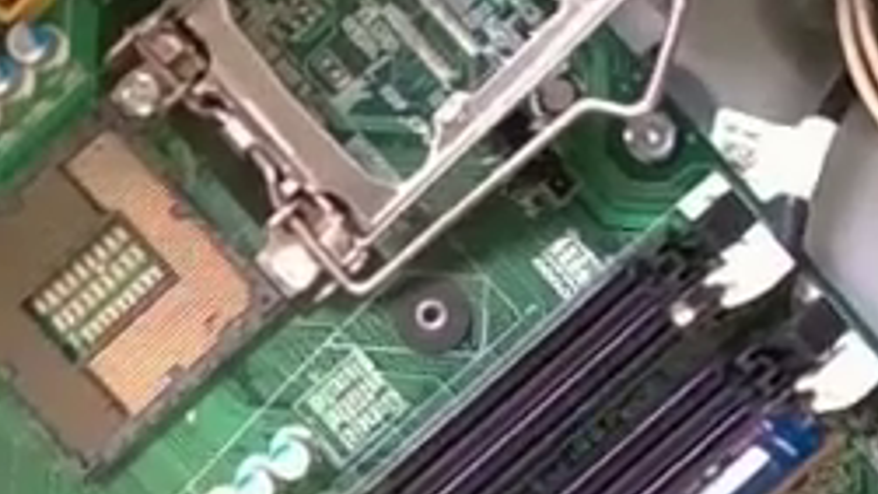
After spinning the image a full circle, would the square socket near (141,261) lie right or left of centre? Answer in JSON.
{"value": "left"}
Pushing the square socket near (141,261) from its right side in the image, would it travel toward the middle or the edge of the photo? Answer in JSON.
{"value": "the edge"}
